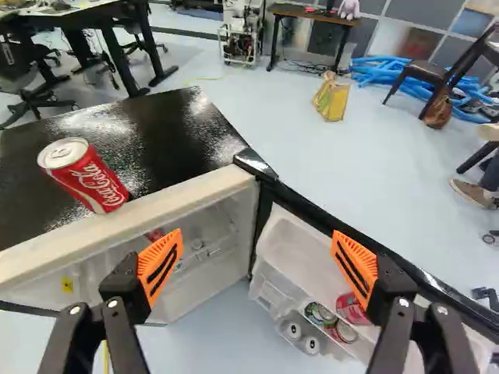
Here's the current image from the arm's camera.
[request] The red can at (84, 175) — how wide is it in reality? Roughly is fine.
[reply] Best guess: 6 centimeters.
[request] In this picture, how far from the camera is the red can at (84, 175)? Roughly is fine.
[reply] About 24 centimeters from the camera.
